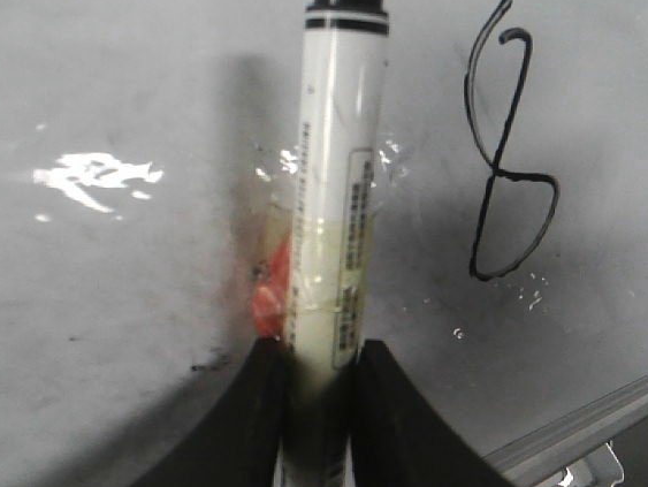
**What's the as-the-crow-flies distance from the surface at (2,222) to the surface at (144,16)?**
As the crow flies, the surface at (2,222) to the surface at (144,16) is 4.6 centimetres.

**The surface at (82,423) closer than 18 centimetres to the lens? Answer yes or no.**
Yes

**Tell me how far into the scene the surface at (378,317) sits, measured from the camera.**
The z-distance from the camera to the surface at (378,317) is 16.3 centimetres.

**What's the depth of the surface at (312,317) in this frame?**
Measured from the camera, the surface at (312,317) is 10.2 centimetres away.

**Tell me the distance between the surface at (312,317) and the surface at (378,317).**
Going straight from the surface at (312,317) to the surface at (378,317) covers 6.5 centimetres.

**depth check: the surface at (462,32) vs the surface at (368,35), which is farther**
Given the surface at (462,32) and the surface at (368,35), the farther one from the lens is the surface at (462,32).

**Has the surface at (2,222) got more than 6 centimetres of space between it and the camera? Answer yes or no.**
Yes

